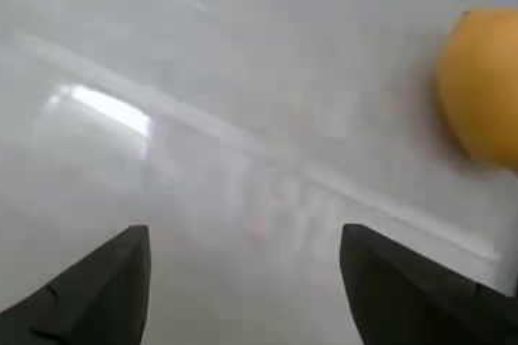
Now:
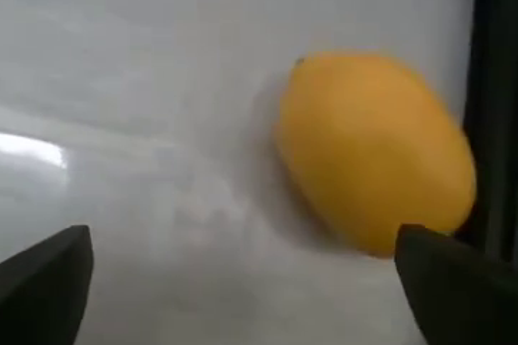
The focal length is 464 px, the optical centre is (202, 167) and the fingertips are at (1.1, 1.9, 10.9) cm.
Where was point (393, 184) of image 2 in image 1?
out of view
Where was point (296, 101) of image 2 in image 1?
[460, 41]
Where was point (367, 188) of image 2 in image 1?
[507, 112]
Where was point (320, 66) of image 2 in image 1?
[484, 18]
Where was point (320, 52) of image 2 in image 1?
[483, 7]
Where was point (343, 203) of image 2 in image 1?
[482, 120]
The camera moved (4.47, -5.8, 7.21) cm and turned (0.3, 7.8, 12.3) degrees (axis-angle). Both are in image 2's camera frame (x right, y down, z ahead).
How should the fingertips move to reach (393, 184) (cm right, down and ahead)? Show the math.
Same point in image 1: out of view, so can't triangulate
Estimated depth ≈ 14.7 cm
Right of the camera = (x - centre x) * depth / focal length = (393 - 202) * 14.7 / 464 = 6.1 cm
Down from the camera = (y - centre y) * depth / focal length = (184 - 167) * 14.7 / 464 = 0.5 cm
Offset = (right, down, depth) - fingertips = (6.1, 0.5, 14.7) - (1.1, 1.9, 10.9) = (5.0, -1.4, 3.8) cm
Between the fingers? no
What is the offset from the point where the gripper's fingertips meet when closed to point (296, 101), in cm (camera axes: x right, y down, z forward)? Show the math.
Same point in image 1: (460, 41)
Lens distortion: small
Corrected for the turn = (460, 41) rotated by (-0.3, -7.8, -12.3) degrees = (353, 8)
Parallax in y = 8 - 101 = -93 px
Pixels from centre = 8 - 167 = -159 px
Depth = (focal length * move down - pixels from centre * move ahead) / parallax = (464 * (-5.8) - (-159) * 7.21) / (-93) = (-2691.2 - (-1146.39)) / (-93) = -1544.81 / (-93) = 16.6 cm
Right of the camera = (x - centre x) * depth / focal length = (296 - 202) * 16.6 / 464 = 3.4 cm
Down from the camera = (y - centre y) * depth / focal length = (101 - 167) * 16.6 / 464 = -2.4 cm
Offset = (right, down, depth) - fingertips = (3.4, -2.4, 16.6) - (1.1, 1.9, 10.9) = (2.3, -4.3, 5.7) cm
Between the fingers? no
